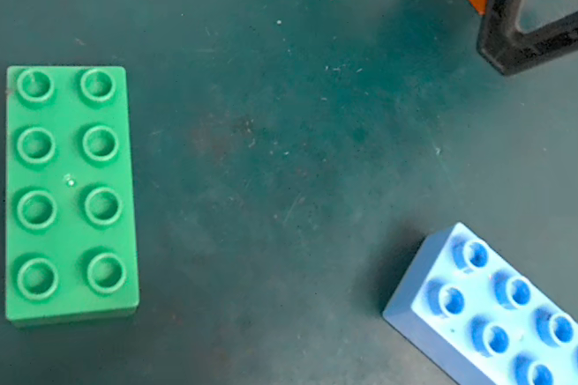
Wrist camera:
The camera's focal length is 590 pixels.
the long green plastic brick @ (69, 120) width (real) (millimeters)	31
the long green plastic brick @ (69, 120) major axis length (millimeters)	63
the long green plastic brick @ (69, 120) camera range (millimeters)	158
